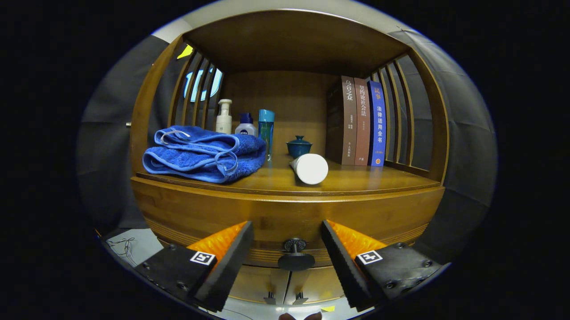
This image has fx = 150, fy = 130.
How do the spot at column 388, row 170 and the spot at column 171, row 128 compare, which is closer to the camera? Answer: spot at column 171, row 128
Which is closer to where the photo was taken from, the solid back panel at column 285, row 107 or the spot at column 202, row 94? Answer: spot at column 202, row 94
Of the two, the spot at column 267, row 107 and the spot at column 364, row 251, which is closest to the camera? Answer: spot at column 364, row 251
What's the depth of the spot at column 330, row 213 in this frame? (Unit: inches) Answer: 5.3
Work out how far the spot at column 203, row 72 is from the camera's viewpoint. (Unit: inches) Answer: 11.0
